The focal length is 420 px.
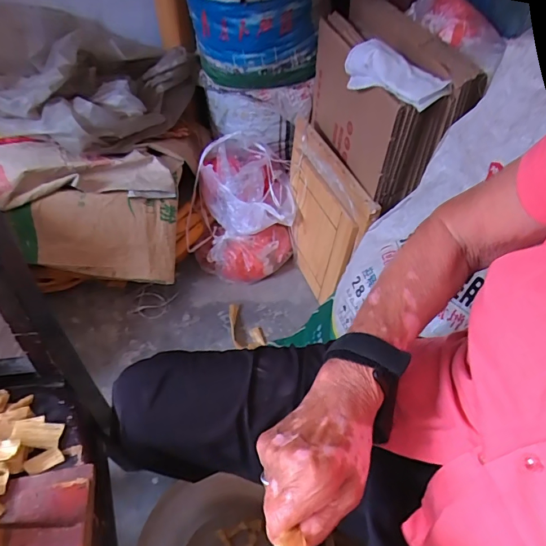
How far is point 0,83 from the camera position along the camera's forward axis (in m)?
0.91

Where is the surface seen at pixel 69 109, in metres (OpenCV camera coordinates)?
(-0.430, -0.345, 0.889)

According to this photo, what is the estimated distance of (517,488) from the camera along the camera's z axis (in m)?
0.26

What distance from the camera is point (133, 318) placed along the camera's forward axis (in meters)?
1.06

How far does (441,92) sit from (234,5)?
19.02 inches

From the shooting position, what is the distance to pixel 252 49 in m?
0.94

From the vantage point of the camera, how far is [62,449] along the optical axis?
455 millimetres

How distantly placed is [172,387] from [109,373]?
23.58 inches

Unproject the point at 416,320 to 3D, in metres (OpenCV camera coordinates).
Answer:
(0.126, 0.042, 0.371)

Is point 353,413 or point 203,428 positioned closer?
point 353,413

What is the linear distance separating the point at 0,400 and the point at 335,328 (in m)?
0.53

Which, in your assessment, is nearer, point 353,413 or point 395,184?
point 353,413

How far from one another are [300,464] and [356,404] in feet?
0.23

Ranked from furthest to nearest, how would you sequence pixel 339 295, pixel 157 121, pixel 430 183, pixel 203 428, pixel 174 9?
pixel 157 121, pixel 174 9, pixel 339 295, pixel 430 183, pixel 203 428

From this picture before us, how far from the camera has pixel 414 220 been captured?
2.463 feet

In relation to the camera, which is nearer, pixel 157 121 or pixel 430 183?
pixel 430 183

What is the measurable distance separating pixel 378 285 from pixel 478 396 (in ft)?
0.41

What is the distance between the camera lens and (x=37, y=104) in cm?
89.7

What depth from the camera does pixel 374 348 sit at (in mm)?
343

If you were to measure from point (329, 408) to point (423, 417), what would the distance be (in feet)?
0.35

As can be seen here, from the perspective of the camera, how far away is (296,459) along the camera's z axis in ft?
0.91

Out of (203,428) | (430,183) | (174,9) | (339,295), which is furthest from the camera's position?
(174,9)

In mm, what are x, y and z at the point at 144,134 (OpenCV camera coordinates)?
(-302, -324, 987)
